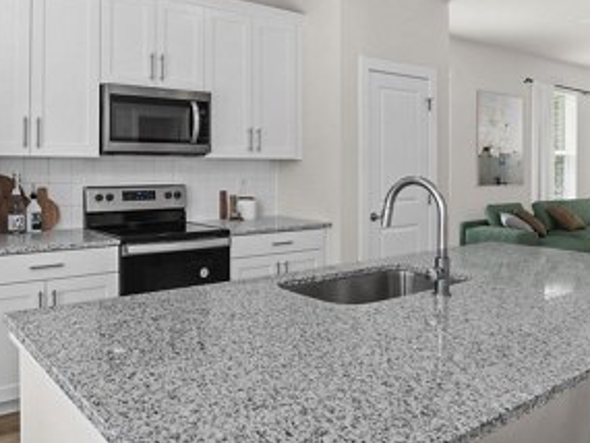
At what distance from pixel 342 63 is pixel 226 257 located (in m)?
1.54

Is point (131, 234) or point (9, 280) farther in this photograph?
point (131, 234)

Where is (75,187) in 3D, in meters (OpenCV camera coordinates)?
(-1.36, -0.21, 3.44)

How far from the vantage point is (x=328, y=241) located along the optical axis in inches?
159

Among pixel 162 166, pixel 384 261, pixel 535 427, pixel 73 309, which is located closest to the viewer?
pixel 73 309

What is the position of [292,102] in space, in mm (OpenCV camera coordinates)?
(-30, -859, 4126)

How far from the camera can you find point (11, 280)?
271cm

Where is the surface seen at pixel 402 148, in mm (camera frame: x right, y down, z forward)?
(771, -555, 4378)

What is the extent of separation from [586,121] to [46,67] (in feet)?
24.7

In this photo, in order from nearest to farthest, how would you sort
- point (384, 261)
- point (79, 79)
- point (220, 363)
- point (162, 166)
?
1. point (220, 363)
2. point (384, 261)
3. point (79, 79)
4. point (162, 166)

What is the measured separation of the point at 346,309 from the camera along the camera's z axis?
1.62 m

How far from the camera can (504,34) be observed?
5.95m

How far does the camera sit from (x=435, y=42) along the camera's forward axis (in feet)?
15.0

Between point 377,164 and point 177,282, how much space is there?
174cm

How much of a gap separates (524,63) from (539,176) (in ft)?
4.55

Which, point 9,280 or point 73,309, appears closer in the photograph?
point 73,309

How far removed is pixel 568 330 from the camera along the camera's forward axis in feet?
4.99

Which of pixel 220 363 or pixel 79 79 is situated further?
pixel 79 79

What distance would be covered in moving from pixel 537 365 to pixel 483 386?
0.61ft

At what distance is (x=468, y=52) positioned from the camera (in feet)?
20.9

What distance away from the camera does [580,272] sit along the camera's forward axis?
228 cm

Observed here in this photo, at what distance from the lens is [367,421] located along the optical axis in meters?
0.97

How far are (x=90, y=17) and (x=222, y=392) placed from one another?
108 inches
